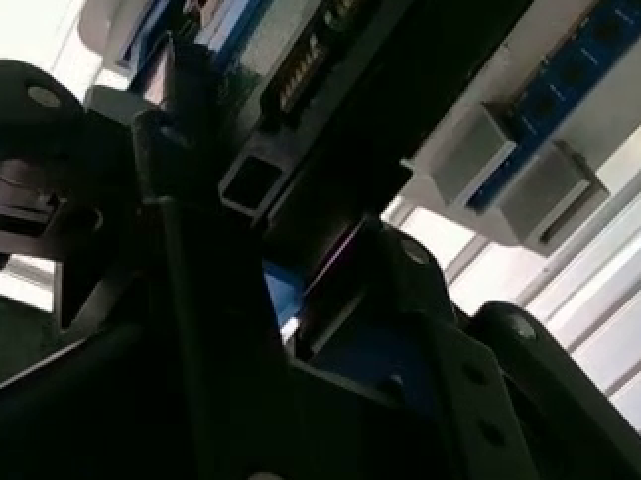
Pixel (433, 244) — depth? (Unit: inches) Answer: approx. 14 inches
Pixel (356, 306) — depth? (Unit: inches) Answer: approx. 5 inches
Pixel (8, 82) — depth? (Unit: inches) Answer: approx. 4 inches
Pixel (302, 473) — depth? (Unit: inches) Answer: approx. 3 inches
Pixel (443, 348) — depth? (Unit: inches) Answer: approx. 4 inches
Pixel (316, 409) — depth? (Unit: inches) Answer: approx. 3 inches
